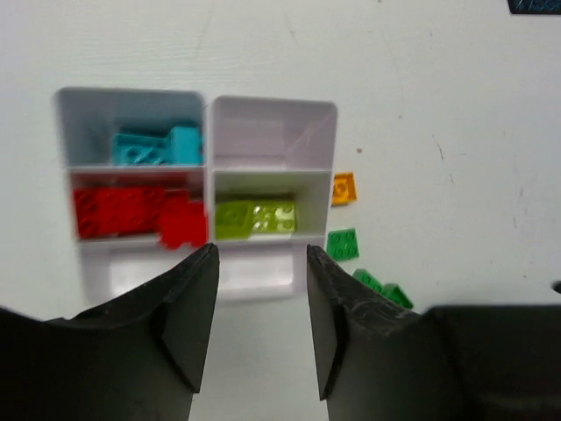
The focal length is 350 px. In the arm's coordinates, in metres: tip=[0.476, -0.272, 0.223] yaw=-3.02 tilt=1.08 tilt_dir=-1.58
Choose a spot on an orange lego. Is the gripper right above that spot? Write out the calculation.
Orange lego: pixel (344, 183)
Where the gripper would land: (219, 264)
Error right in the image ≈ 0.125 m
Error up in the image ≈ 0.086 m
Image right, in the arm's axes = (cos(yaw), sin(yaw)) = (cos(-3.02), sin(-3.02)) = (-0.993, -0.121)
Image up, in the arm's axes = (-sin(yaw), cos(yaw)) = (0.121, -0.993)
Move = error right * image right + error up * image up = 0.125 * (-0.993, -0.121) + 0.086 * (0.121, -0.993) = (-0.114, -0.101) m
New position = tip + move = (0.476, -0.272) + (-0.114, -0.101) = (0.362, -0.373) m
Distance to move = sqrt((-0.114)^2 + (-0.101)^2) = 0.152 m
Lined up (within 0.02 m)? 0.152 >= 0.02, so no
